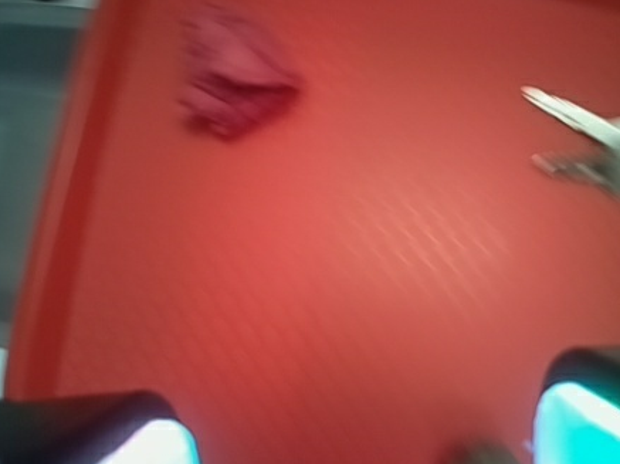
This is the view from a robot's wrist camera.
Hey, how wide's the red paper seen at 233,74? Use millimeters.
53
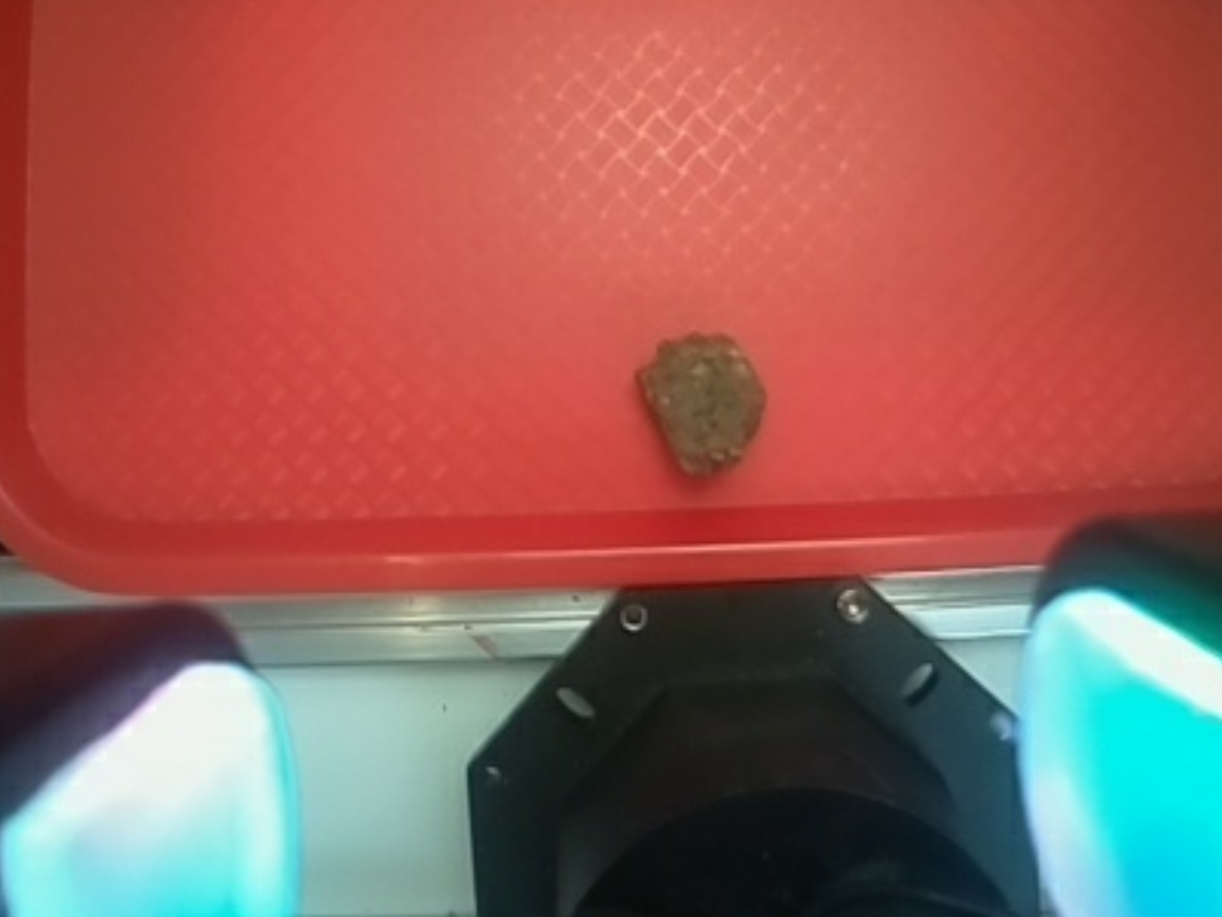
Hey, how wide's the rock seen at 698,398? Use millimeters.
32
